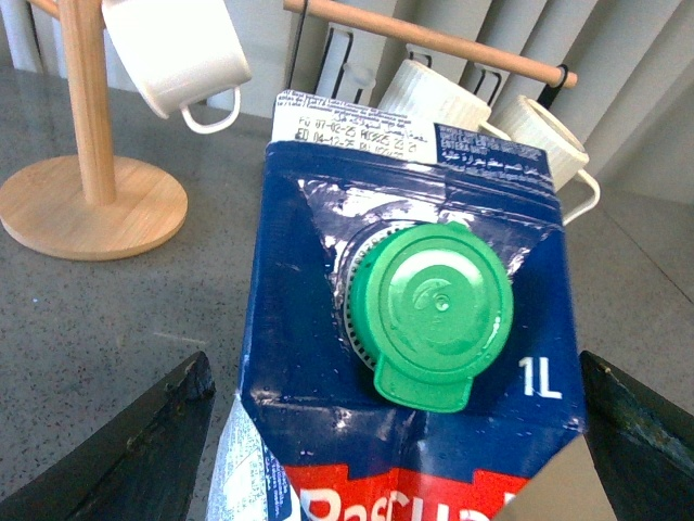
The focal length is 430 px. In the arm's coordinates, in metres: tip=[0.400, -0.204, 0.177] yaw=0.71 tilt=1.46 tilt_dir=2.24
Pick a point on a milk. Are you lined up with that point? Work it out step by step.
Milk: at (411, 327)
Where the gripper would land if lowered vertically: (384, 357)
Offset right in the picture ≈ -0.006 m, after correcting for the viewing angle (in raw pixels, the point is right of the landing spot)
Offset up in the picture ≈ -0.016 m, after correcting for the viewing angle (in raw pixels, the point is above the landing spot)
Picture right, in the arm's axes = (cos(yaw), sin(yaw)) = (cos(0.71), sin(0.71)) = (0.758, 0.652)
Picture up, in the arm's axes = (-sin(yaw), cos(yaw)) = (-0.652, 0.758)
Move = offset right × picture right + offset up × picture up = -0.006 × (0.758, 0.652) + (-0.016) × (-0.652, 0.758) = (0.006, -0.016) m
Target = tip + move = (0.400, -0.204) + (0.006, -0.016) = (0.406, -0.220) m
Distance to move = √(0.006² + (-0.016)²) = 0.017 m
Lined up (within 0.02 m)? 0.017 < 0.02, so yes
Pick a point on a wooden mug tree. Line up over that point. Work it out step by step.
Wooden mug tree: at (91, 164)
Where the gripper would land if lowered vertically: (384, 357)
Offset right in the picture ≈ -0.165 m
Offset up in the picture ≈ 0.219 m
Picture right, in the arm's axes = (cos(yaw), sin(yaw)) = (cos(0.71), sin(0.71)) = (0.758, 0.652)
Picture up, in the arm's axes = (-sin(yaw), cos(yaw)) = (-0.652, 0.758)
Move = offset right × picture right + offset up × picture up = -0.165 × (0.758, 0.652) + 0.219 × (-0.652, 0.758) = (-0.268, 0.058) m
Target = tip + move = (0.400, -0.204) + (-0.268, 0.058) = (0.132, -0.146) m
Distance to move = √((-0.268)² + 0.058²) = 0.274 m
Lined up already (within 0.02 m)? 0.274 ≥ 0.02, so no
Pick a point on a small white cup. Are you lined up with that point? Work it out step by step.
Small white cup: at (179, 50)
Where the gripper would land if lowered vertically: (384, 357)
Offset right in the picture ≈ -0.110 m
Offset up in the picture ≈ 0.209 m
Picture right, in the arm's axes = (cos(yaw), sin(yaw)) = (cos(0.71), sin(0.71)) = (0.758, 0.652)
Picture up, in the arm's axes = (-sin(yaw), cos(yaw)) = (-0.652, 0.758)
Move = offset right × picture right + offset up × picture up = -0.110 × (0.758, 0.652) + 0.209 × (-0.652, 0.758) = (-0.220, 0.087) m
Target = tip + move = (0.400, -0.204) + (-0.220, 0.087) = (0.180, -0.117) m
Distance to move = √((-0.220)² + 0.087²) = 0.237 m
Lined up (within 0.02 m)? 0.237 ≥ 0.02, so no
